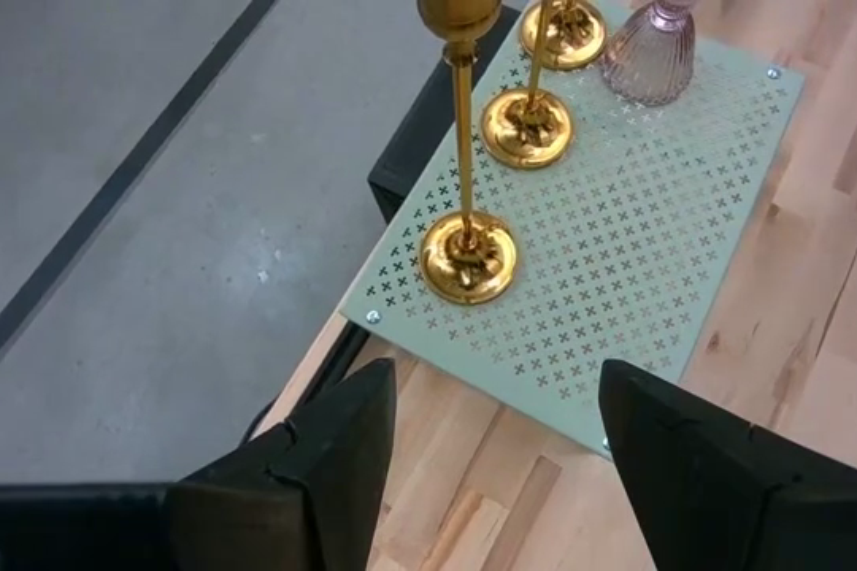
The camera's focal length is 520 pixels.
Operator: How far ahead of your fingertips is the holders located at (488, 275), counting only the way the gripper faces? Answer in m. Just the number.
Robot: 0.226
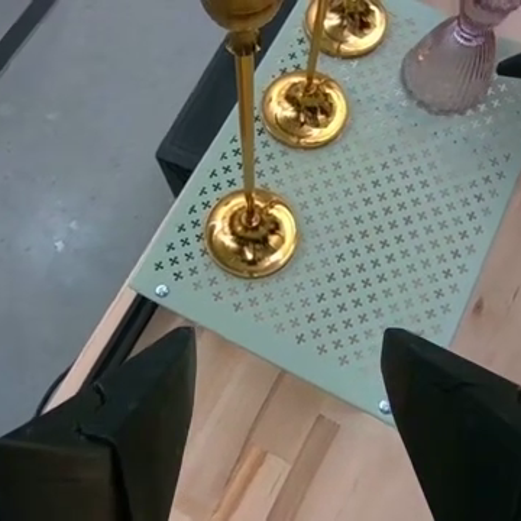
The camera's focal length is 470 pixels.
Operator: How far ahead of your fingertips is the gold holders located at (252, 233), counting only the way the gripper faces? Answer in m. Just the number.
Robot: 0.217
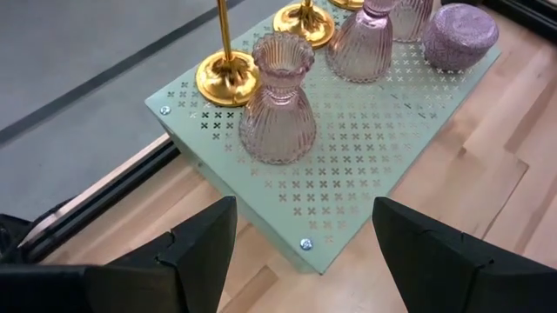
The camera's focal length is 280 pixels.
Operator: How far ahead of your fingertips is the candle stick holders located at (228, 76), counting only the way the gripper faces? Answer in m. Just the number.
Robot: 0.171
